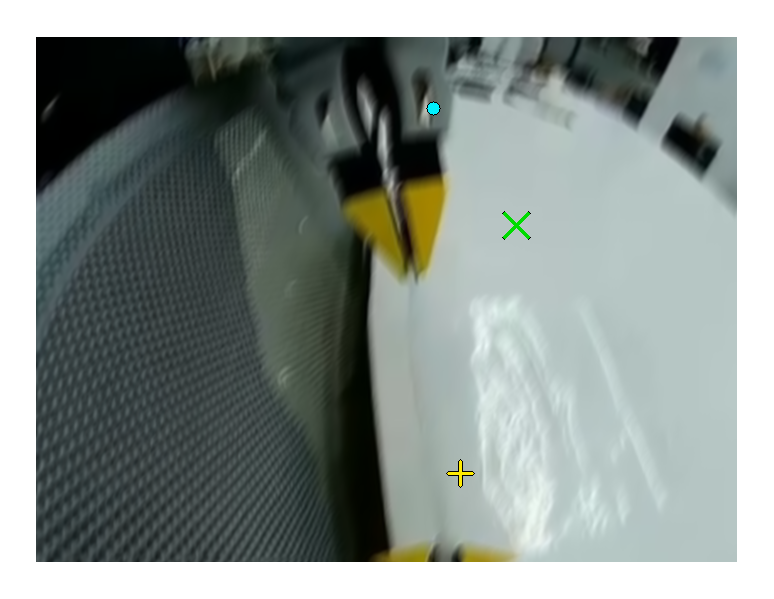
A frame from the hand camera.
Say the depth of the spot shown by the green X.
33.3 centimetres.

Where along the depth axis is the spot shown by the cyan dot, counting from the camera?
14.6 centimetres.

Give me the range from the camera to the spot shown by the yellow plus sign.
16.5 centimetres.

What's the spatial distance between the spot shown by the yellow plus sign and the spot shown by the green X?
25.3 centimetres.

